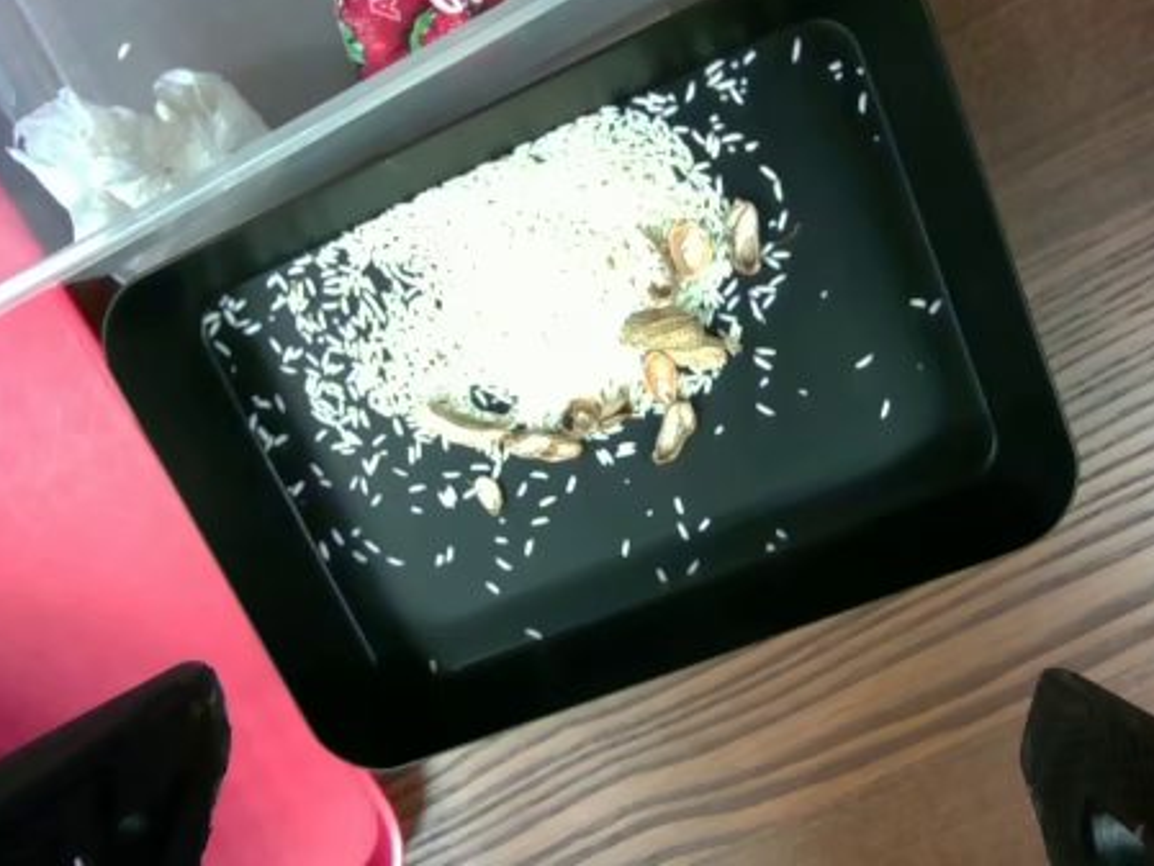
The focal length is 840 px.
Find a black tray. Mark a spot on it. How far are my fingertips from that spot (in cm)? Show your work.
Where the fingertips would meet: pixel (622, 707), depth ≈ 9.5 cm
Black tray: pixel (921, 492), depth ≈ 29.5 cm
Ahead = object depth - fingertip depth = 29.5 - 9.5 = 20.0 cm
Right of the fingertips ≈ 10.6 cm
Down from the fingertips ≈ -0.3 cm
Distance = √(ahead² + right² + down²) = √(20.0² + 10.6² + (-0.3)²) = 22.6 cm
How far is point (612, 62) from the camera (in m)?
0.26
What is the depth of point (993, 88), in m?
0.27
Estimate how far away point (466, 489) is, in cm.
30.5
